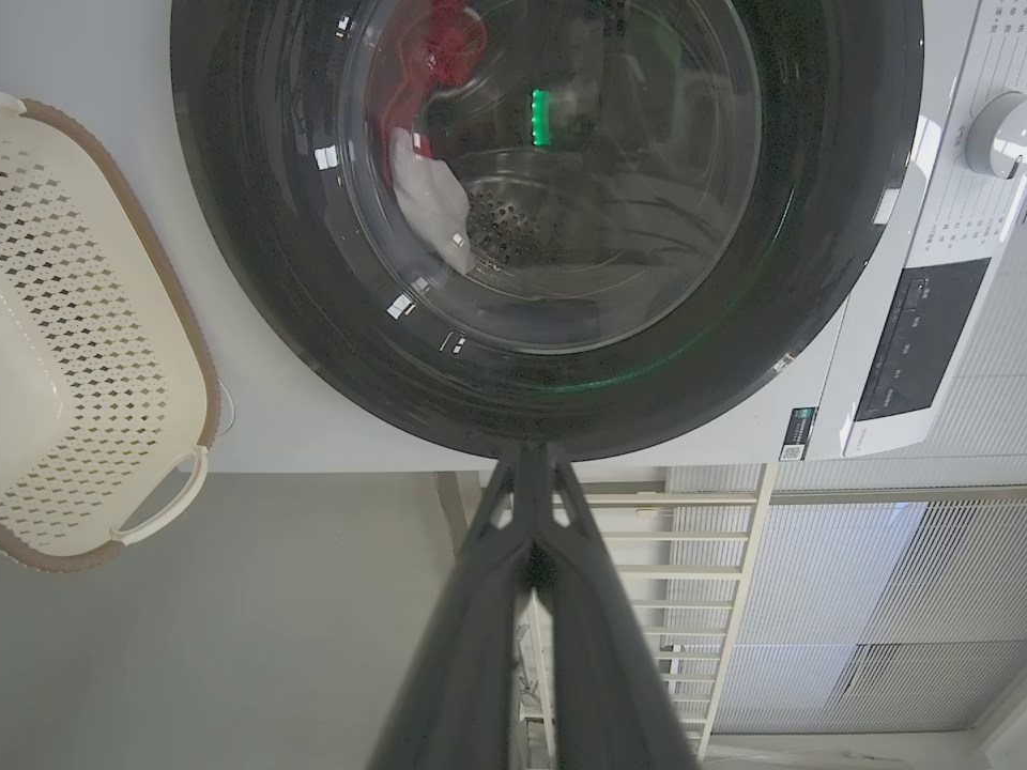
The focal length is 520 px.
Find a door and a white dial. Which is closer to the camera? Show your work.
Door: pixel (276, 268), depth ≈ 37.8 cm
White dial: pixel (1007, 129), depth ≈ 32.2 cm
Depths: 32.2 < 37.8
Closer: white dial
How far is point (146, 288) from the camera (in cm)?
43.2
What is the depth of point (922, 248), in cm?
38.0
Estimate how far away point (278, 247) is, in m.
0.37
